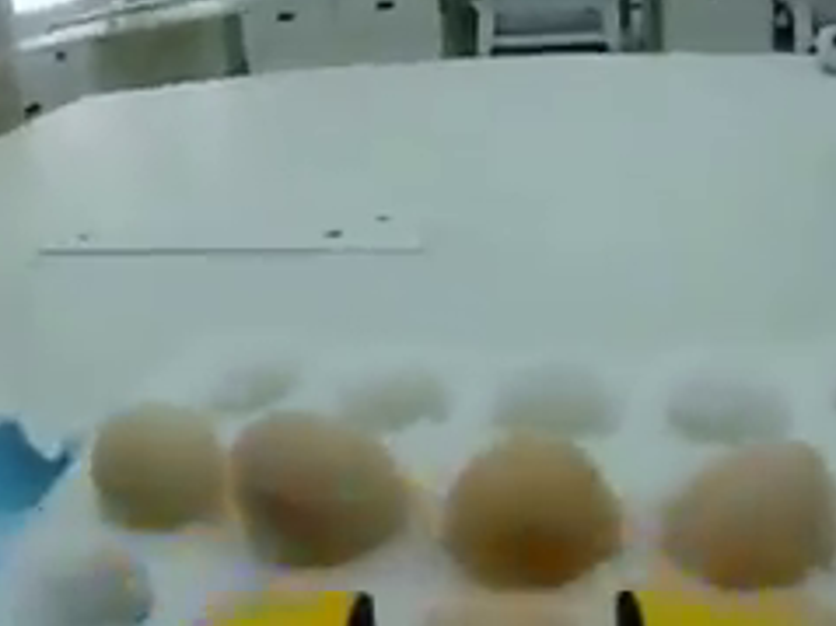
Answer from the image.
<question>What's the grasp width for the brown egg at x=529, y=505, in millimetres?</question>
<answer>40 millimetres</answer>
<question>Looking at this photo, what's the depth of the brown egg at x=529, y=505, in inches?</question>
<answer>6.3 inches</answer>
